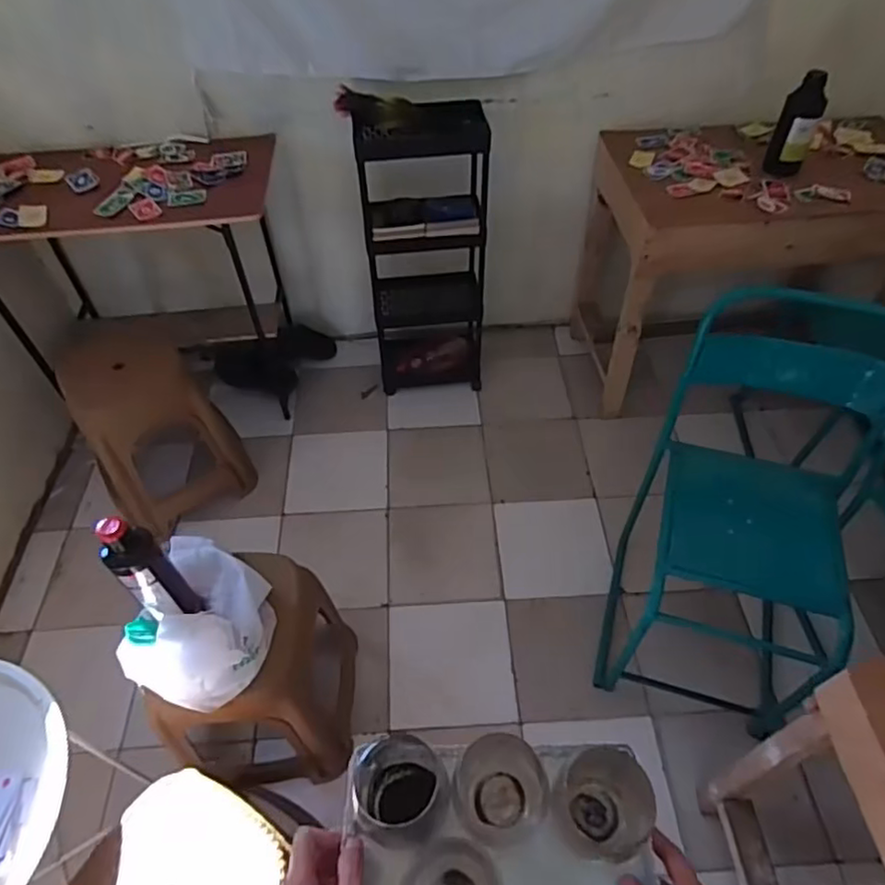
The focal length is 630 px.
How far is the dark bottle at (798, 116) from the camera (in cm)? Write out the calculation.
Opposite edges: (819, 69), (776, 177)
Real span ≈ 27.6 cm
Apparent span = √((819 - 776)² + (177 - 69)²) = 116 px
Distance = focal length · real span / apparent span = 630 · 27.6 / 116 = 149.9 cm
